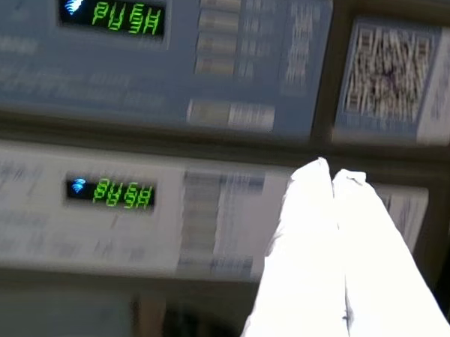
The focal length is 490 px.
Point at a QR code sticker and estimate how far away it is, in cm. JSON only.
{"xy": [391, 60], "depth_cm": 36.8}
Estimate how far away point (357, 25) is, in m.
0.353
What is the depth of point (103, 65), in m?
0.340
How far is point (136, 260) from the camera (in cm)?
41.0
